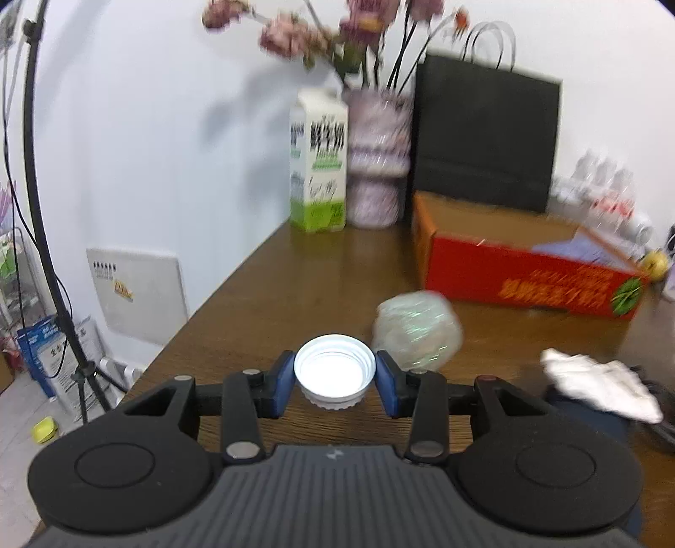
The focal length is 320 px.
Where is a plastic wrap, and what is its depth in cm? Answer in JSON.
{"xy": [418, 328], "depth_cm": 19.3}
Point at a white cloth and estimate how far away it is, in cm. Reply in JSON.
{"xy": [594, 383], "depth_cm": 15.1}
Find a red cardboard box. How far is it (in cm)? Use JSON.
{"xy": [474, 252], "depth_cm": 28.8}
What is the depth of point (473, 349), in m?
0.248
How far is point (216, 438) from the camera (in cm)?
15.8
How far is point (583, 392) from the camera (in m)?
0.142
